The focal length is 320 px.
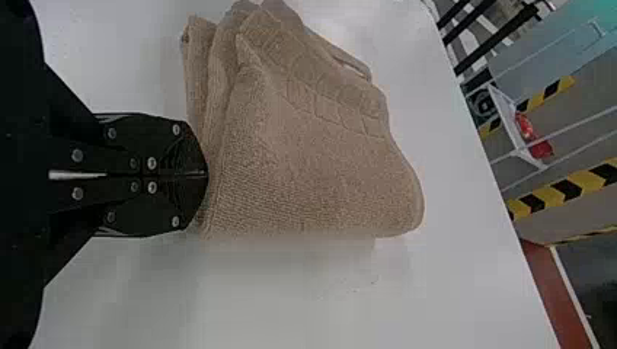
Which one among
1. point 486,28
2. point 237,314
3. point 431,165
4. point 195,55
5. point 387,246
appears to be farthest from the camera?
point 486,28

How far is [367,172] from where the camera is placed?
266mm

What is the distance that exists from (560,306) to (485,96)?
1.585m

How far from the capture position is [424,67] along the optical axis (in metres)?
0.576

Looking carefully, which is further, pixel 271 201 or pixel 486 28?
pixel 486 28

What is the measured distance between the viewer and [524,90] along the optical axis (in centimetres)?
213.7

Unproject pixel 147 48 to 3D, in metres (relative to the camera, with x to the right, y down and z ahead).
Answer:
(-0.133, -0.100, 0.252)

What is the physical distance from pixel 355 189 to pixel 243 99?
10.8 centimetres

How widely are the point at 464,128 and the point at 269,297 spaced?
1.522ft

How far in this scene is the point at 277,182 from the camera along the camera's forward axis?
209 millimetres

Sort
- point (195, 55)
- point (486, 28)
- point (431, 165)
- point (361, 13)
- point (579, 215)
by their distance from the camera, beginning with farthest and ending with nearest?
point (486, 28)
point (579, 215)
point (361, 13)
point (431, 165)
point (195, 55)

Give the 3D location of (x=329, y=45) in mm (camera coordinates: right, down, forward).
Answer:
(16, -123, 303)

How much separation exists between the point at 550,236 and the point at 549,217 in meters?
0.343

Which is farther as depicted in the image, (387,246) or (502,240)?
(502,240)

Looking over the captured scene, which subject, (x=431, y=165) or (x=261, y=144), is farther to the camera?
(x=431, y=165)

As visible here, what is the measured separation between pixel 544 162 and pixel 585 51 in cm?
70.6

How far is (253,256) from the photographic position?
219 millimetres

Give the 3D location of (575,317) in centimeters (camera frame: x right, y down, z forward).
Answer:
(183.6, 101.4, 219.5)

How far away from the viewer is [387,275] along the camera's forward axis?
28.0cm

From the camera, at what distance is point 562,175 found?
1.792 meters

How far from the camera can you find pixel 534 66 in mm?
2102

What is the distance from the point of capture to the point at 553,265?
2404 millimetres

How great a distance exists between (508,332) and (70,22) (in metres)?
0.487
